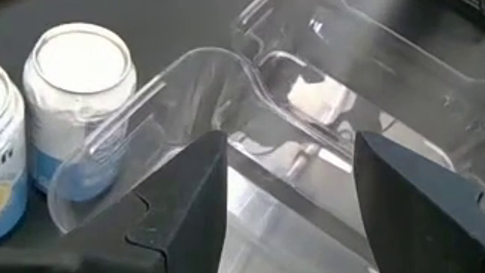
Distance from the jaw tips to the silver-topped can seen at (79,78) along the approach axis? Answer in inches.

6.2 in more.

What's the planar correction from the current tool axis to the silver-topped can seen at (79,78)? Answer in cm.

The sideways and vertical offset from the gripper's axis to the silver-topped can seen at (79,78) is 11.0 cm to the left and 4.2 cm down.

